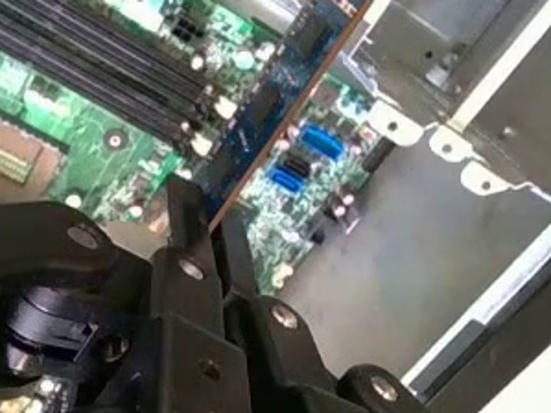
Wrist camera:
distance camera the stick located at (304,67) The range from the camera to the stick located at (304,67) is 14.5 centimeters.
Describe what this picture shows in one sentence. A black gripper holds a blue memory module above a green circuit board inside a grey metal computer case.
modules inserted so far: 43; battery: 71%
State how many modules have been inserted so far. 43 modules have been inserted so far.
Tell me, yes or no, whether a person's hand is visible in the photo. No, there is no person's hand in view.
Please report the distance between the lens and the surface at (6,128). The estimated depth of the surface at (6,128) from the camera is 33.5 centimeters.
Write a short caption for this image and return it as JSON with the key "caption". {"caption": "A black gripper holding a memory module inside an open computer"}
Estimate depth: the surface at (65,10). The range from the camera to the surface at (65,10) is 31.3 centimeters.
